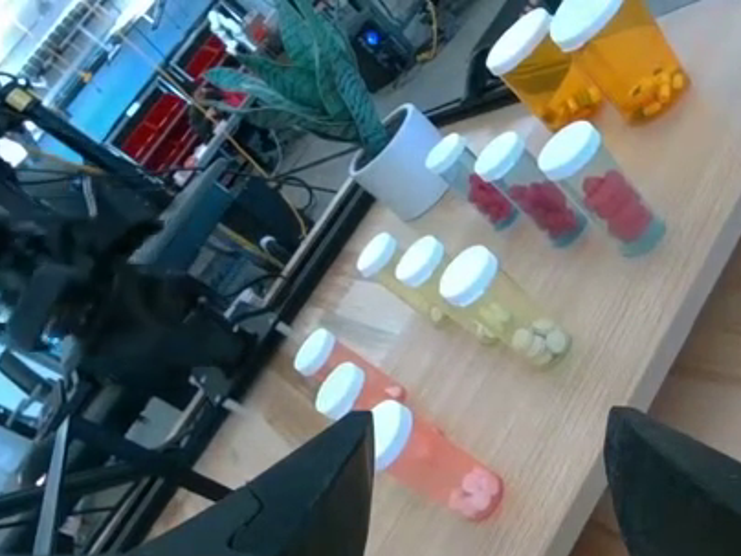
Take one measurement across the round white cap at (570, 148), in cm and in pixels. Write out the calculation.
True span ≈ 2.7 cm
Edges: (545, 174), (593, 126)
Span in the image = √((593 − 545)² + (174 − 126)²) = 68 px
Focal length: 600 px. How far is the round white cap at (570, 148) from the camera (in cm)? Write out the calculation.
Distance = focal length × true span ÷ span in the image = 600 × 2.7 ÷ 68 = 23.8 cm
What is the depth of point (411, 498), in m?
0.300
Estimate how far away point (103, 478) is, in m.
0.602
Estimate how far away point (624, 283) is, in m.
0.273
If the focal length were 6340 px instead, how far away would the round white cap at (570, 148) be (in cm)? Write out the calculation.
Distance = focal length × true span ÷ span in the image = 6340 × 2.7 ÷ 68 = 251.7 cm
